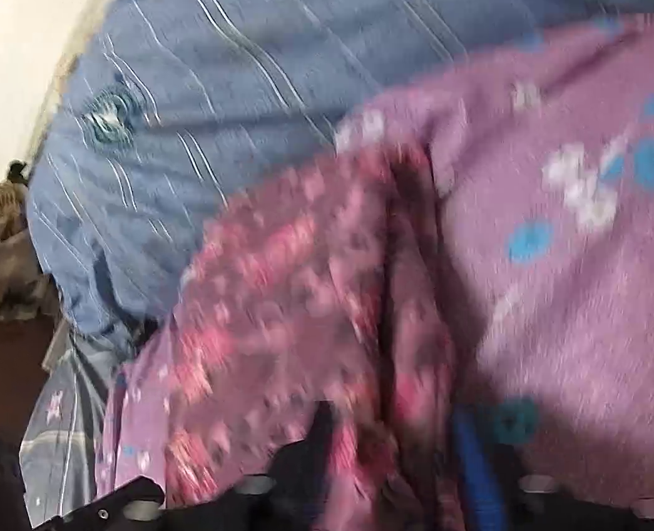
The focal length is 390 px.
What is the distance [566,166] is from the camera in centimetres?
17.1

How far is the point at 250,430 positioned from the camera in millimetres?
171

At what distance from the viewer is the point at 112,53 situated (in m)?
0.415

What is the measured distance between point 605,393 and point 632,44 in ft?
0.885

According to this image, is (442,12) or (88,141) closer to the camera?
(442,12)

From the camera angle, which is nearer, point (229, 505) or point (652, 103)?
point (229, 505)

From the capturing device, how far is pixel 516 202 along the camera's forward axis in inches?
7.32

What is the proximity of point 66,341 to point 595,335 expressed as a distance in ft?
3.251

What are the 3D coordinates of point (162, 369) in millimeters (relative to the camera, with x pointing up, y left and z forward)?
(-130, 224, 470)

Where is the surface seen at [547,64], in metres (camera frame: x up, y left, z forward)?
(0.149, -0.146, 0.213)

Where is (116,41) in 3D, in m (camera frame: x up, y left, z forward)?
(0.310, 0.299, 0.405)

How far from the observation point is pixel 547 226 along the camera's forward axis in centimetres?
16.1

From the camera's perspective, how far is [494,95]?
22.3cm

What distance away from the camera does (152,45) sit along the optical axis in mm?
388

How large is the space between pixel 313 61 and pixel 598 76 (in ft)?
0.825

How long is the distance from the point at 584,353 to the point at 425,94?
211 millimetres

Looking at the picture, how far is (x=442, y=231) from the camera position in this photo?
0.717ft

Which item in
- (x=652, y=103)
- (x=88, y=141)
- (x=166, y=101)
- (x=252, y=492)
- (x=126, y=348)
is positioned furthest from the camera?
(x=126, y=348)

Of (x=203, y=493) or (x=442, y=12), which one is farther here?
(x=442, y=12)

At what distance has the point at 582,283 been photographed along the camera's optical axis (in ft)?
0.424

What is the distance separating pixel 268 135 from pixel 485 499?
0.393 meters

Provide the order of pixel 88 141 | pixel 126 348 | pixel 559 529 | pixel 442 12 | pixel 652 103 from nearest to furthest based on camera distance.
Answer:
1. pixel 559 529
2. pixel 652 103
3. pixel 442 12
4. pixel 88 141
5. pixel 126 348

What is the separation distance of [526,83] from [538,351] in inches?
7.49
